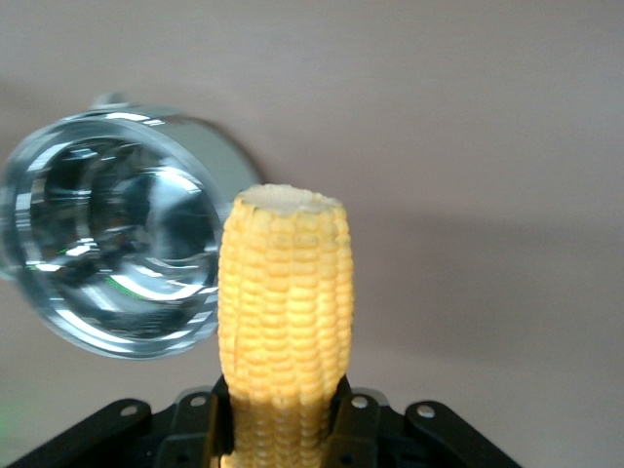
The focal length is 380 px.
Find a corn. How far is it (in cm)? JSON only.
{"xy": [285, 258], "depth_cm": 10.1}
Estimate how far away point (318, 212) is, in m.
0.104
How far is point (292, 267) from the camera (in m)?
0.102
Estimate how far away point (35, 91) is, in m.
0.453
